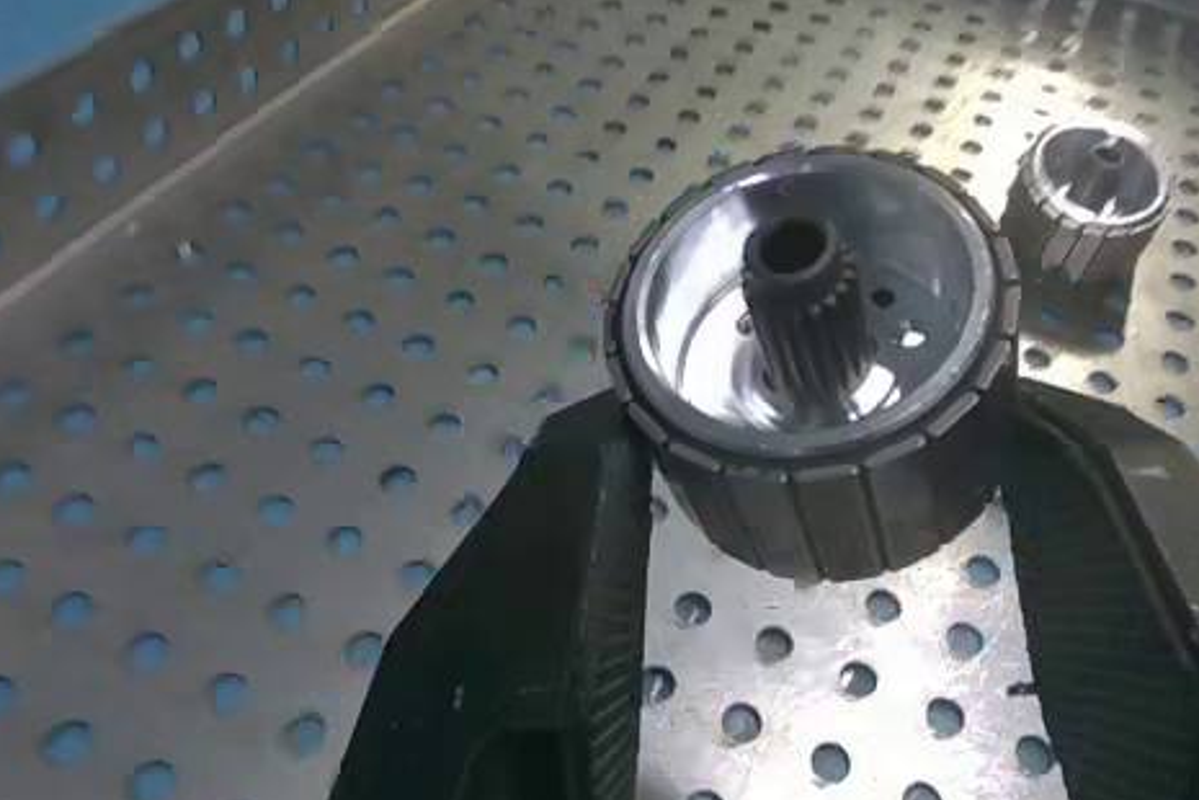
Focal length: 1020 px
width of the roller:
0.037 m.
